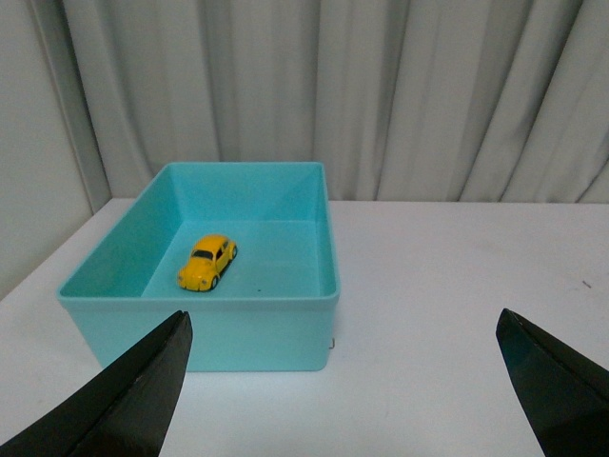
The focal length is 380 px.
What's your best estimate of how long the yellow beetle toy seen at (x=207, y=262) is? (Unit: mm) ~83 millimeters
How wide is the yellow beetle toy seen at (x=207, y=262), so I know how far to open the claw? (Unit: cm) ~5 centimeters
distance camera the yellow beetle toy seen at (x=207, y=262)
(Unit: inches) ~18 inches
